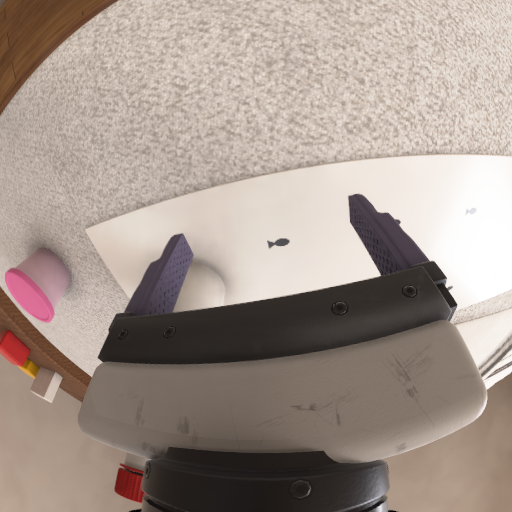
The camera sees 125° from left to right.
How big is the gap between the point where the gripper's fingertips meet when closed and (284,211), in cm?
5.8

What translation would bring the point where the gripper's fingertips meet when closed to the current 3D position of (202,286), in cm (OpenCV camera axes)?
(-5.6, 4.8, 6.3)

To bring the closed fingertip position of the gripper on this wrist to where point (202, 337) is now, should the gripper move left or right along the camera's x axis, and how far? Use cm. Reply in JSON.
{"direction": "left", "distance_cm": 2.1}

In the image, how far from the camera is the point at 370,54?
0.386 ft

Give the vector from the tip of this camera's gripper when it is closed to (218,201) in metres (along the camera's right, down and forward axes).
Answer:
(-0.039, -0.028, 0.047)

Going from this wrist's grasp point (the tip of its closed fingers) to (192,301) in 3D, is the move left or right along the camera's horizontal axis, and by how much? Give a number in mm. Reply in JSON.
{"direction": "left", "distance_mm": 61}

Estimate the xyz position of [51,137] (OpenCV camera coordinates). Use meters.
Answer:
(-0.211, -0.122, 0.154)

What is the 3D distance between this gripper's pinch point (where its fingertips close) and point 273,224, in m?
0.060

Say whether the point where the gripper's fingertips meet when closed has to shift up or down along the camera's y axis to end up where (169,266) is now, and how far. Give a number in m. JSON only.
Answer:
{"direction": "down", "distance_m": 0.025}

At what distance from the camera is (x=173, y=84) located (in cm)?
14.0

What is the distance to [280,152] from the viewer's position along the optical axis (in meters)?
0.174

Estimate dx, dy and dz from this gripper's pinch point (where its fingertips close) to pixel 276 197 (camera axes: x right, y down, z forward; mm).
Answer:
(11, -30, 43)

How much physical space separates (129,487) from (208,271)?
0.203 metres

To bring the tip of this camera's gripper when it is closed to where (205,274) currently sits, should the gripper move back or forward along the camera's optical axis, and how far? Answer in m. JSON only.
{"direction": "forward", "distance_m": 0.076}

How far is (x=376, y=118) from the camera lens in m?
0.150

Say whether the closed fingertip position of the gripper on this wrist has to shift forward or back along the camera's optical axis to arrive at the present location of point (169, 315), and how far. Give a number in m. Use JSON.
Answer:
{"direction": "back", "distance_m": 0.079}

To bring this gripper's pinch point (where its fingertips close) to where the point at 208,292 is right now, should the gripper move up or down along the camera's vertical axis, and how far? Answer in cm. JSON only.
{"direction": "down", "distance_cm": 5.4}

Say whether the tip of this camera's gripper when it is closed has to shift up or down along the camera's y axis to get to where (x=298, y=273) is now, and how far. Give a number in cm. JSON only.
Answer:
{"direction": "down", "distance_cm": 3.8}
